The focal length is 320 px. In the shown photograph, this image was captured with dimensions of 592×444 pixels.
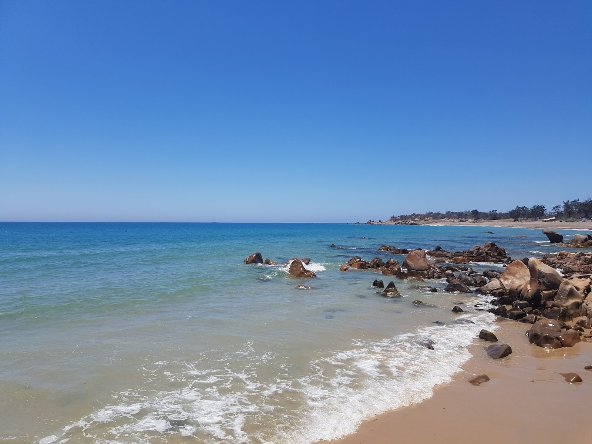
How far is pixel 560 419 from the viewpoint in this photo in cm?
557

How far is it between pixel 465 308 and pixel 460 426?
32.9ft

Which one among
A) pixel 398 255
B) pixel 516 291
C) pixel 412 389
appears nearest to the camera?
pixel 412 389

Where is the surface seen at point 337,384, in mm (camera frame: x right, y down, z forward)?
(882, 3484, 6898)

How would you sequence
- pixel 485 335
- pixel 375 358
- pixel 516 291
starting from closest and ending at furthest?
pixel 375 358, pixel 485 335, pixel 516 291

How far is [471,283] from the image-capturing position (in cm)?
1891

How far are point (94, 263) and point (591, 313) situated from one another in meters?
29.6

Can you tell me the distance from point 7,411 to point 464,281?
2043 centimetres

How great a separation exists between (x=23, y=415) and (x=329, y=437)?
213 inches

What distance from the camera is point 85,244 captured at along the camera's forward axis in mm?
43562

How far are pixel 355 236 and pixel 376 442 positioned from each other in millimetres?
71593

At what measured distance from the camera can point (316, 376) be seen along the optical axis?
7.28 m

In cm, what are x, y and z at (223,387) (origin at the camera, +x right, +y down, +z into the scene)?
(-152, 347, 675)

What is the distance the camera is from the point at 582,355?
28.3 feet

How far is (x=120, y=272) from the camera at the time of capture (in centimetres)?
2114

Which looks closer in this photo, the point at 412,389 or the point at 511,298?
the point at 412,389

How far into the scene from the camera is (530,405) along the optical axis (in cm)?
605

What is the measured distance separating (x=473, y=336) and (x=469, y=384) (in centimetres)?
388

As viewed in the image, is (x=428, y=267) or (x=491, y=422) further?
(x=428, y=267)

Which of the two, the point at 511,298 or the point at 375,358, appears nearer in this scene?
the point at 375,358

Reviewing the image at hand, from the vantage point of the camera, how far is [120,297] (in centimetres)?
1428

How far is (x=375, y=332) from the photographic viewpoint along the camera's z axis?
415 inches

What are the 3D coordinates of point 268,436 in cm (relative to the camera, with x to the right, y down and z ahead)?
(-43, 343, 516)
